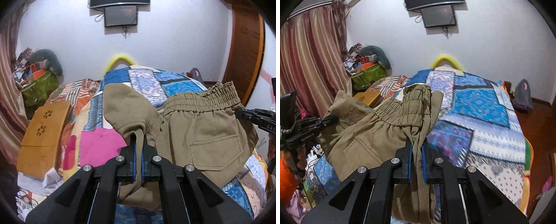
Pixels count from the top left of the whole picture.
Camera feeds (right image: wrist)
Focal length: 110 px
Question: Which one is less deep in the scene, the patchwork bed near x=483, y=103 or pixel x=385, y=142?
1: pixel x=385, y=142 2: the patchwork bed near x=483, y=103
Answer: 1

Question: Give me the depth of pixel x=405, y=58.
1: 691.4 centimeters 2: 318.1 centimeters 3: 67.3 centimeters 4: 146.3 centimeters
Answer: 4

Question: At what distance from the camera does pixel x=455, y=128 appear?
1: 30.5 centimeters 2: 64.2 centimeters
Answer: 1

Question: How much farther into the scene does pixel x=473, y=57 lie than pixel x=362, y=171?
1: 101.7 centimeters 2: 208.7 centimeters 3: 428.1 centimeters 4: 49.6 centimeters
Answer: 1

Question: Pixel x=453, y=55 closer than 74 centimeters to the lens?
1: No 2: Yes
Answer: 1

Question: I'd like the distance from the camera to pixel x=441, y=56.
1: 271.7 centimeters 2: 125.3 centimeters 3: 589.3 centimeters
Answer: 2

Question: Taking depth into account, what's the distance between pixel x=405, y=58 and pixel x=455, y=128?
1: 149.0 centimeters 2: 80.4 centimeters
Answer: 1

